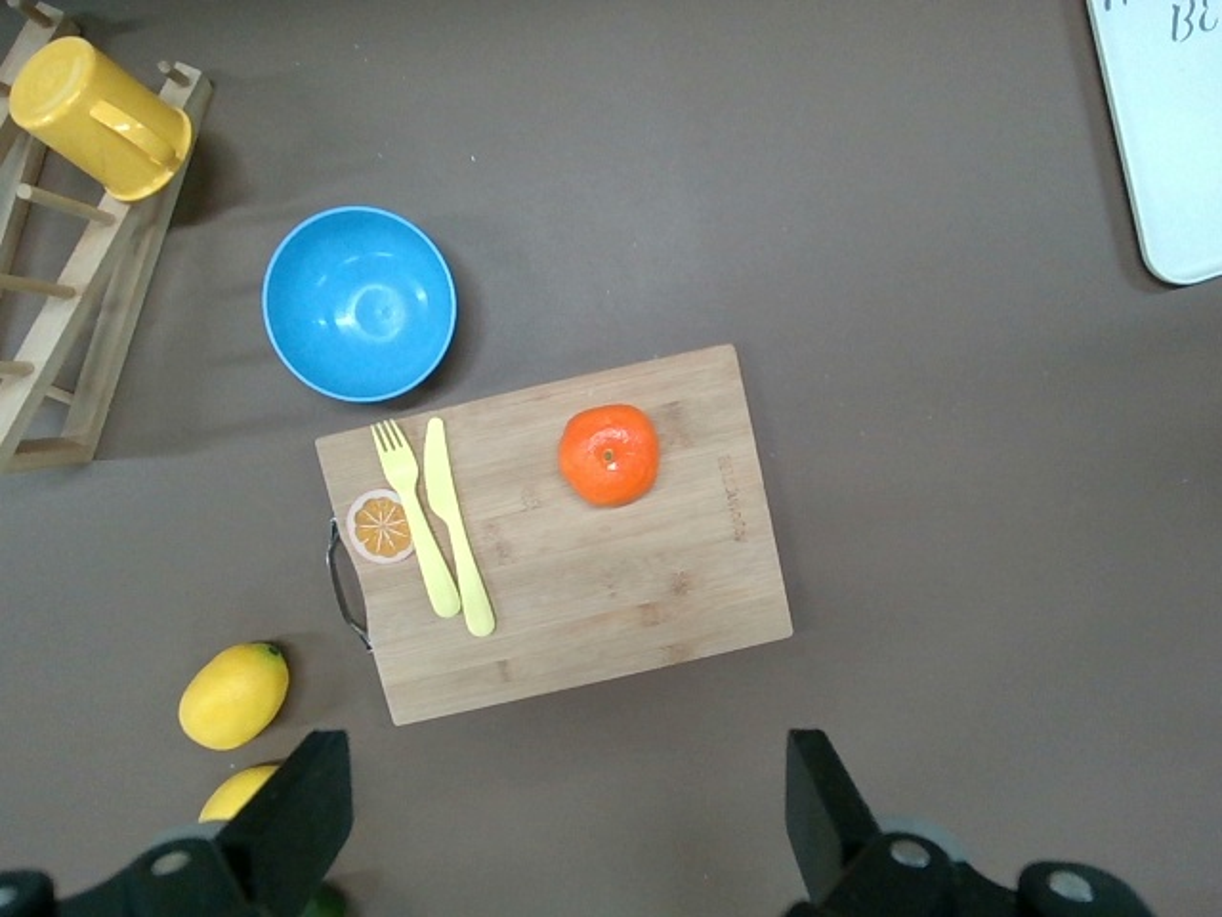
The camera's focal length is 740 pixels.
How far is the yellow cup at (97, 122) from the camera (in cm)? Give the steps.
Actual size ≈ 6.5 cm
Opposite edges: (69, 160), (131, 78)
Apparent size = √((131 - 69)² + (160 - 78)²) = 103 px
Depth = focal length × actual size / apparent size = 740 × 6.5 / 103 = 46.7 cm
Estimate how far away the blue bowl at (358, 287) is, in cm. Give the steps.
Actual size ≈ 13.5 cm
Opposite edges: (359, 207), (359, 400)
Apparent size = 400 - 207 = 193 px
Depth = focal length × actual size / apparent size = 740 × 13.5 / 193 = 51.8 cm
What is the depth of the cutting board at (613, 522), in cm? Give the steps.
Actual size ≈ 32.3 cm
Opposite edges: (358, 580), (762, 490)
Apparent size = √((762 - 358)² + (580 - 490)²) = 414 px
Depth = focal length × actual size / apparent size = 740 × 32.3 / 414 = 57.7 cm
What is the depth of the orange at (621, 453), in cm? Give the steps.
Actual size ≈ 7.1 cm
Opposite edges: (559, 464), (657, 448)
Apparent size = √((657 - 559)² + (464 - 448)²) = 99 px
Depth = focal length × actual size / apparent size = 740 × 7.1 / 99 = 53.1 cm
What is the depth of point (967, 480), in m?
0.59
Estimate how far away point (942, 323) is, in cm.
58.0
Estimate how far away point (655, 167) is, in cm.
56.3
